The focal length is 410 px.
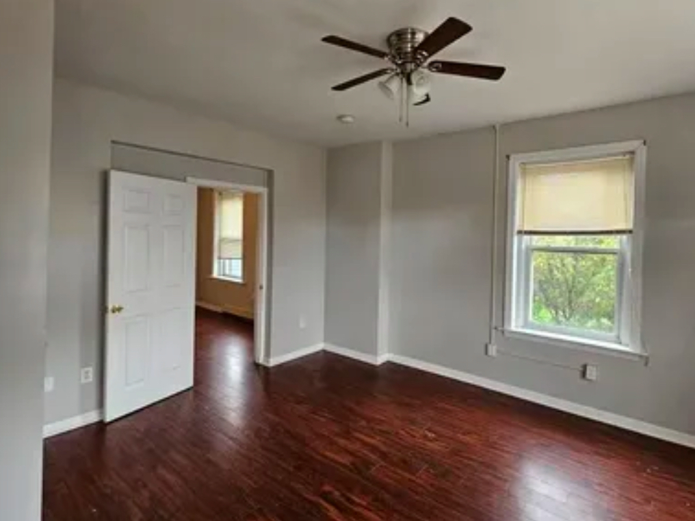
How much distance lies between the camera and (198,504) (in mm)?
2285

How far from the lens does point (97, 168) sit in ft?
10.2

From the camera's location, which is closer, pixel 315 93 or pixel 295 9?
pixel 295 9

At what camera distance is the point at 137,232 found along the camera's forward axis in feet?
10.9

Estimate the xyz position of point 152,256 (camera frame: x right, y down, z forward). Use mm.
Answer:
(-1566, -38, 3454)

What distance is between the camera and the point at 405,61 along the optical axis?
2.01m

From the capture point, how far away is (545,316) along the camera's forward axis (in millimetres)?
3510

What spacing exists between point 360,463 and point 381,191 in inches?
106

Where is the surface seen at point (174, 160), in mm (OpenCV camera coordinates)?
(-1490, -880, 3661)

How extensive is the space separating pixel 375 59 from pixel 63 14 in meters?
1.59

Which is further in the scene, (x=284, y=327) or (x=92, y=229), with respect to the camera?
(x=284, y=327)

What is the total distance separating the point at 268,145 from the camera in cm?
427

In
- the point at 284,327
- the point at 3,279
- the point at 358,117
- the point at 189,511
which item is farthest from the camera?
the point at 284,327

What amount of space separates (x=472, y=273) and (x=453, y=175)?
3.24ft

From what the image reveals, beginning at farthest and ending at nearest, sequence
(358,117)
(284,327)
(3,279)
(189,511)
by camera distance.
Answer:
(284,327)
(358,117)
(189,511)
(3,279)

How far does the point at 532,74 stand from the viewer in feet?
8.12

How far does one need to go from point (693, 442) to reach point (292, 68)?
12.2 ft

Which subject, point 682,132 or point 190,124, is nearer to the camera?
point 682,132

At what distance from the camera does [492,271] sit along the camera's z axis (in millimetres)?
3732

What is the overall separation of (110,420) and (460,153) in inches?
145

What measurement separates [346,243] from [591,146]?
265 cm

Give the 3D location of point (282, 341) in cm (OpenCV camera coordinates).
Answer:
(-70, 88, 459)

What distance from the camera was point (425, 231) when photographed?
4.22 metres
